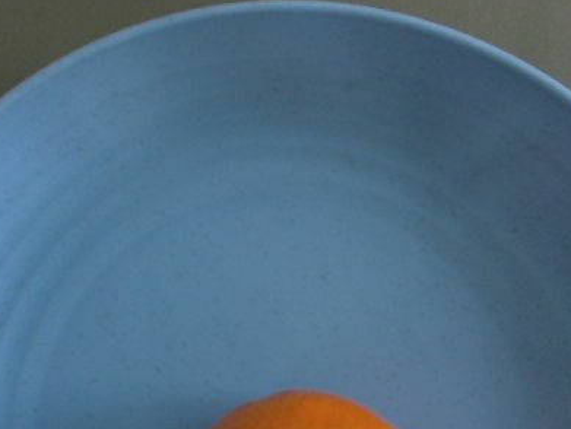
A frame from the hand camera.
Camera distance of the spot at pixel 237,383? A rough figure will do.
18cm
Camera distance of the spot at pixel 527,226? A rough figure will do.
18cm
what is distance of the spot at pixel 244,425 to the camera
A rough figure will do.
15cm
Let me know whether the spot at pixel 82,296 is farther from the camera than 30cm. (yes/no)
No
Is the spot at pixel 40,91 out past 30cm from the camera? (yes/no)
No
Find the depth of the spot at pixel 532,352. A rough figure will do.
18cm
Can you tell if the spot at pixel 314,305 is more than 30cm away from the camera? (yes/no)
No
